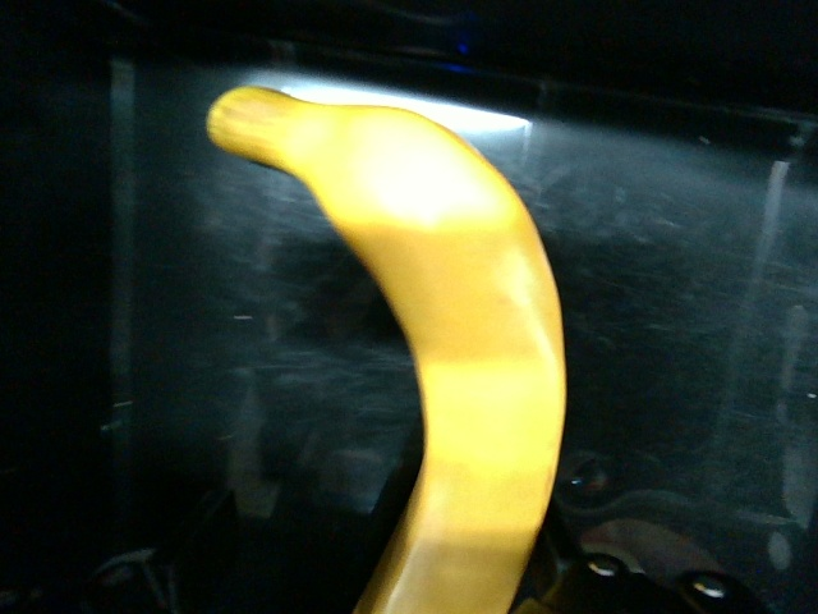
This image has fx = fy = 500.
* **distance from fingertips to the curved yellow banana (centimetres):** 9.8
